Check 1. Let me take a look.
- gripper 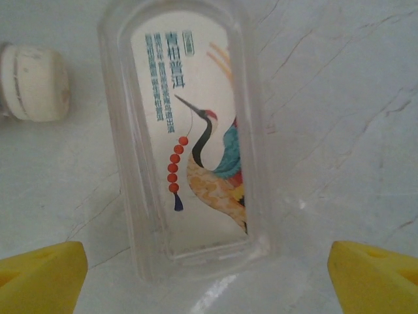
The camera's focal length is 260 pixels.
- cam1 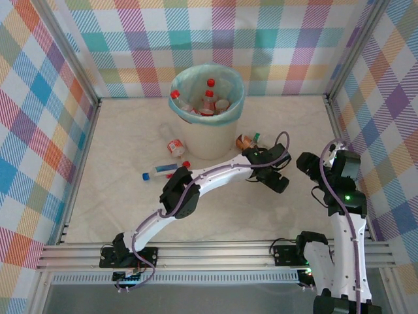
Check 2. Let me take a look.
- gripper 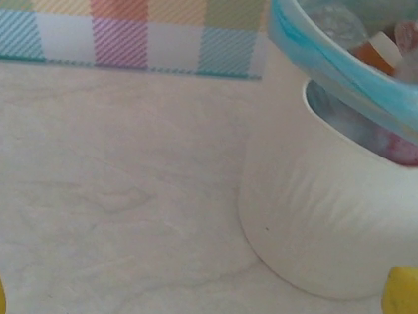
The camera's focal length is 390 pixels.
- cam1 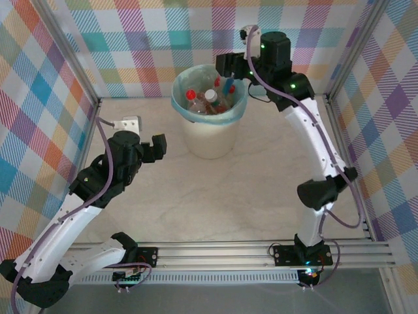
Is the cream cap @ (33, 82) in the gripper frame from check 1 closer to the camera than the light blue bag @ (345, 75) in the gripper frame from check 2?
yes

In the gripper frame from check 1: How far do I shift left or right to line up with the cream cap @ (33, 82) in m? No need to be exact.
left by 0.07 metres

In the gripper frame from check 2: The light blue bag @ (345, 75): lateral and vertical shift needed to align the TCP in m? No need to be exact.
right by 0.09 metres; up by 0.01 metres

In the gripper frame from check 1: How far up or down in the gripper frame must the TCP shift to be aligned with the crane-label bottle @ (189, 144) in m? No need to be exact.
up by 0.04 metres

